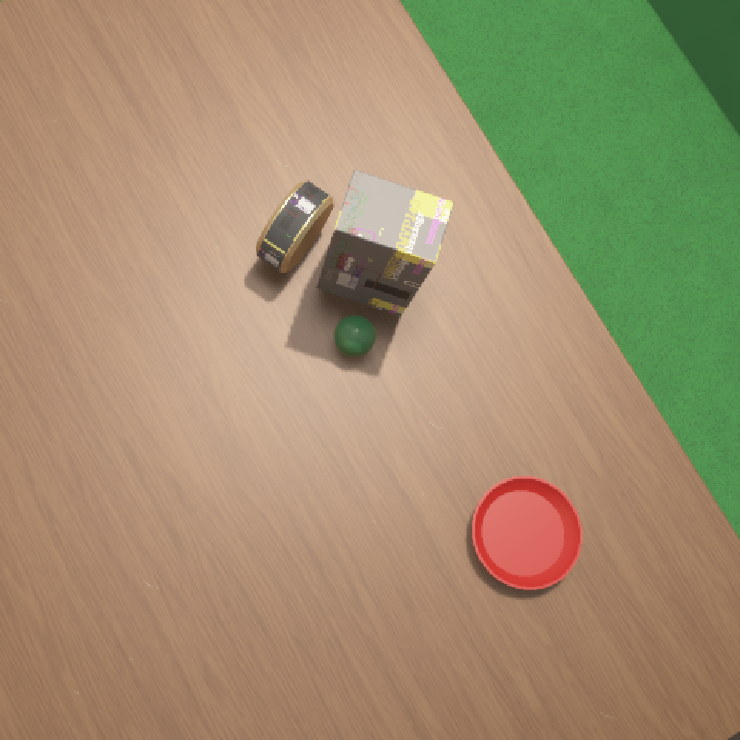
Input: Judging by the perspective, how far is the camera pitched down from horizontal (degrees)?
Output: 74
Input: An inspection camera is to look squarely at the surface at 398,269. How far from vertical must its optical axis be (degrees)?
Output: 90
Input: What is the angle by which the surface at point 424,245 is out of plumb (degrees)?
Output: 90
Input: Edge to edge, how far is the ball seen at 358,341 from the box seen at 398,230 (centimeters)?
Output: 2.0
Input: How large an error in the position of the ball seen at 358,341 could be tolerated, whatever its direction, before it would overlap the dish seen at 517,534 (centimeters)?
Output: 16.9
